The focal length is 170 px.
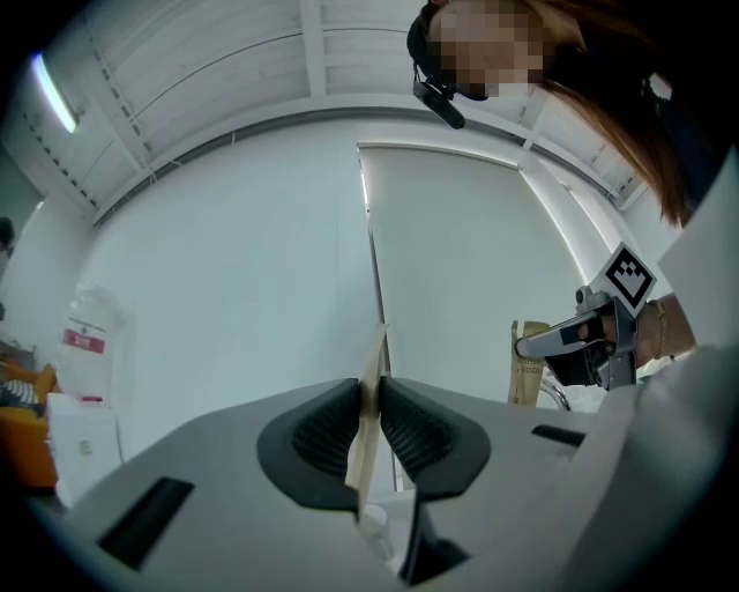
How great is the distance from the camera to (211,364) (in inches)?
14.88

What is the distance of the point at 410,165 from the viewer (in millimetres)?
1004

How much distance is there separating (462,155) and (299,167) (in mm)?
1354

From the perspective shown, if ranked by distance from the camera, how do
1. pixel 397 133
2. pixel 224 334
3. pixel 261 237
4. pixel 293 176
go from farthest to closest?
pixel 397 133, pixel 293 176, pixel 261 237, pixel 224 334

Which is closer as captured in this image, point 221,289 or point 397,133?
point 221,289

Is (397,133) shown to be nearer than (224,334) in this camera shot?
No

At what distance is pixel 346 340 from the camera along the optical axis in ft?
1.38

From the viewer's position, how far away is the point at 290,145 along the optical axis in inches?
33.29

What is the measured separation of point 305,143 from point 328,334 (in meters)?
1.15

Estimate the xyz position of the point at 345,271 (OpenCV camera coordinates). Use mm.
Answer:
(-70, -70, 513)

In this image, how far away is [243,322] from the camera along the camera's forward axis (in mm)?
430

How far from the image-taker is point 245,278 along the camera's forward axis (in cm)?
48.3

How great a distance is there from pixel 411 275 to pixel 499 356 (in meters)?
0.46

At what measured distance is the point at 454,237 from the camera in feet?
2.48

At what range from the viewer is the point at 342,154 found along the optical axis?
77.7 centimetres

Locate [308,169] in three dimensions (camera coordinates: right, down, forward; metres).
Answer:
(-0.293, -0.606, 0.715)

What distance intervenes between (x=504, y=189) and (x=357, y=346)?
4.960 ft

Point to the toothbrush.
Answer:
(378, 350)
